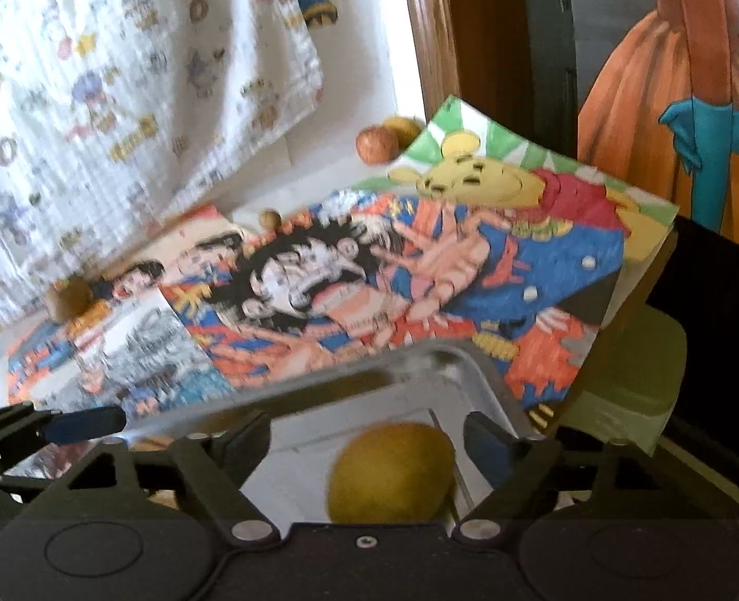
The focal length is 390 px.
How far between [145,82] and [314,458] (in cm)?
44.8

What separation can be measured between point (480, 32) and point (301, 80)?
294mm

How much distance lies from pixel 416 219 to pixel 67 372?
404 mm

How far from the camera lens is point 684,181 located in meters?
0.471

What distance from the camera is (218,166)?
1.564 feet

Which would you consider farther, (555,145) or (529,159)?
(555,145)

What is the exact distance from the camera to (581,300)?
9.66 inches

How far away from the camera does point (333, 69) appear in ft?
1.758

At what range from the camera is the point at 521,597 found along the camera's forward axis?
38mm

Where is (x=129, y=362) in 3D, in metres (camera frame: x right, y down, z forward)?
(-0.226, 0.055, 0.312)

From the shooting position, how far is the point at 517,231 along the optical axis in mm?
306

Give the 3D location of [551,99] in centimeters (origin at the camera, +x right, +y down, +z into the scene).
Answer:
(34.1, -38.5, 60.6)

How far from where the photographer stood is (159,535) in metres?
0.047

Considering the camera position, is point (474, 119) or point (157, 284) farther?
point (474, 119)

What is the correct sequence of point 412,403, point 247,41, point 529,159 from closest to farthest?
point 412,403 → point 247,41 → point 529,159

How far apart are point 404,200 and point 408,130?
24.1cm

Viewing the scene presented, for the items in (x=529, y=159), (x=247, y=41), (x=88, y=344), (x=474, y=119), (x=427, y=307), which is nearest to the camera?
(x=427, y=307)

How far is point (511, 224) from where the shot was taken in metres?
0.313

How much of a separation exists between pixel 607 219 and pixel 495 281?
0.619 ft

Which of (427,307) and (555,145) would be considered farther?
(555,145)

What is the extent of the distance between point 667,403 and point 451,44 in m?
0.630

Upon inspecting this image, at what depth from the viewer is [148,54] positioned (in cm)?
33.8

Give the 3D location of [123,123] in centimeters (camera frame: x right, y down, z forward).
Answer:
(-29.2, -21.6, 36.3)
